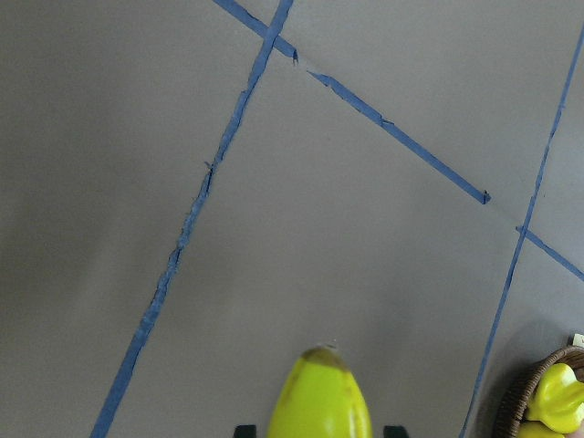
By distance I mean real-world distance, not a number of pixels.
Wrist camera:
Prompt: distance from the spot at (9, 334) to the spot at (336, 404)?
Response: Around 201 mm

Prompt: Depth of the spot at (568, 17) from the viewer?
Response: Around 543 mm

Prompt: For the spot at (521, 98) and the spot at (9, 334), whose distance to the camera is larger?
Response: The spot at (521, 98)

Prompt: Estimate, in the real 3D scene, the distance from the spot at (521, 98) to the spot at (568, 17).
Response: Around 152 mm

